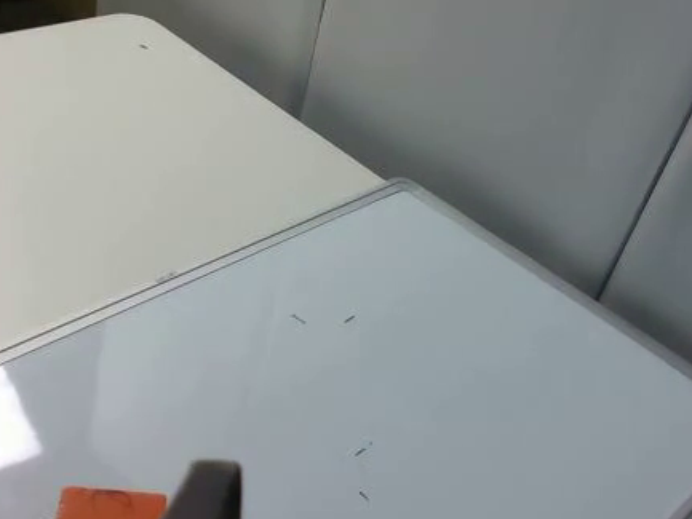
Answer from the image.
- More than 160 cm between the camera and the surface at x=620, y=152?
Options: No | Yes
- No
- i need the depth for the surface at x=445, y=197
Options: 96.4 cm | 155.8 cm
- 96.4 cm
- Which is the more distant of the surface at x=167, y=64 and the surface at x=266, y=502?
Options: the surface at x=167, y=64 | the surface at x=266, y=502
- the surface at x=167, y=64
- Could you estimate how much farther the surface at x=678, y=460 is from the camera than the surface at x=187, y=463?
Options: 7.2 cm | 10.1 cm
- 10.1 cm
- what is distance of the surface at x=219, y=422 to the camera
Options: 37.1 cm | 64.9 cm
- 64.9 cm
- How far is the surface at x=167, y=64 located from the surface at x=445, y=197?
Options: 9.6 cm | 33.9 cm | 5.1 cm | 18.0 cm
- 33.9 cm
- Not the pixel distance, the real one: how far is the surface at x=266, y=502 from the surface at x=620, y=152?
Options: 41.9 cm | 14.5 cm | 8.5 cm | 24.6 cm
- 41.9 cm
